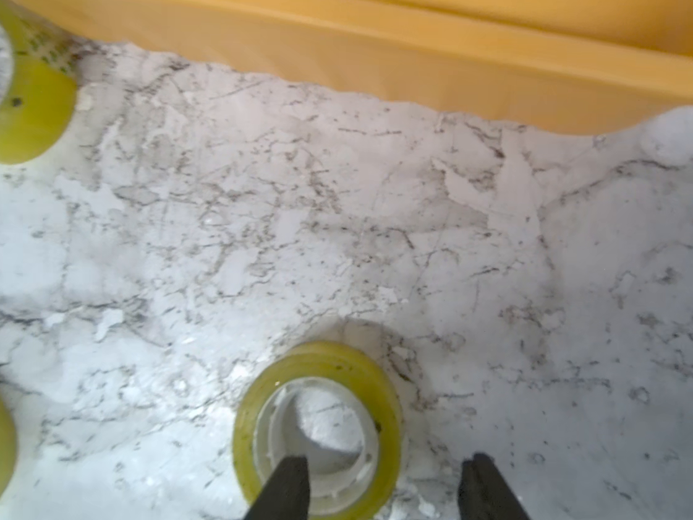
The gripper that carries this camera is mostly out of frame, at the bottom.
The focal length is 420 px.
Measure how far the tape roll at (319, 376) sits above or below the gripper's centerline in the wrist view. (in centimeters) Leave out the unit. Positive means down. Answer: -0.3
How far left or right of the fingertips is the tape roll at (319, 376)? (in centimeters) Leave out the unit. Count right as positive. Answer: -2.1
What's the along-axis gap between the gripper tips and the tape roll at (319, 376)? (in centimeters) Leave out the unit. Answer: 3.1
